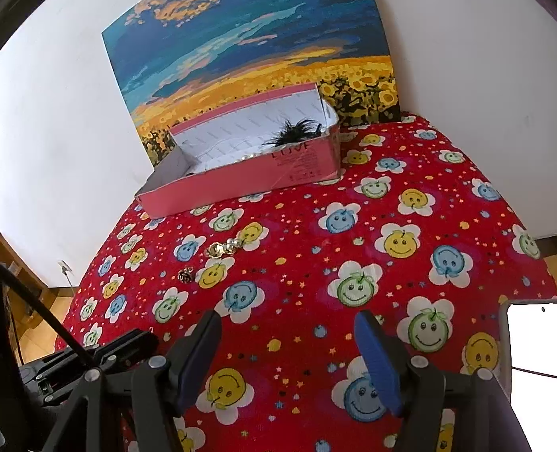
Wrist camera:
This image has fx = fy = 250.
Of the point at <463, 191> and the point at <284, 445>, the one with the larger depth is the point at <463, 191>.
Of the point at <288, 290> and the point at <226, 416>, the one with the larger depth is the point at <288, 290>.
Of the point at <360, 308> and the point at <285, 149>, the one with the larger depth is the point at <285, 149>.
